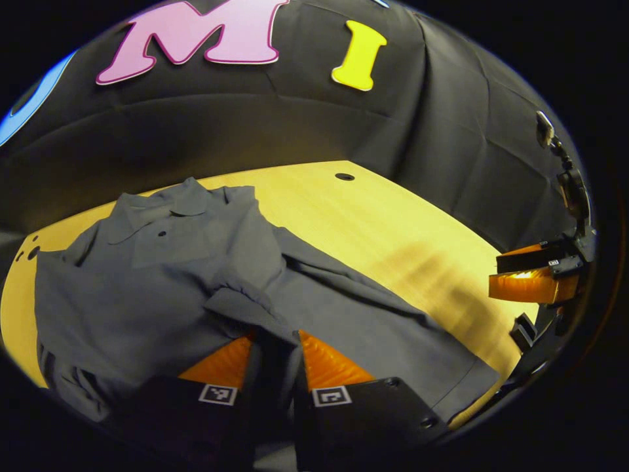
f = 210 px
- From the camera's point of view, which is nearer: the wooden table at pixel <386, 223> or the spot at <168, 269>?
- I'd say the spot at <168, 269>.
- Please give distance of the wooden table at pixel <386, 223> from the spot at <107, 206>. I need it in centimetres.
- Approximately 61.3 centimetres.
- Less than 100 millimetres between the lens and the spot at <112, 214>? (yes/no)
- No.
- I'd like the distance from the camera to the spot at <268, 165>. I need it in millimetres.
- Roughly 510 millimetres.
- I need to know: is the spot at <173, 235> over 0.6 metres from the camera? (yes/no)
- No.
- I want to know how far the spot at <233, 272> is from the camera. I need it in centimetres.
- Approximately 19.7 centimetres.
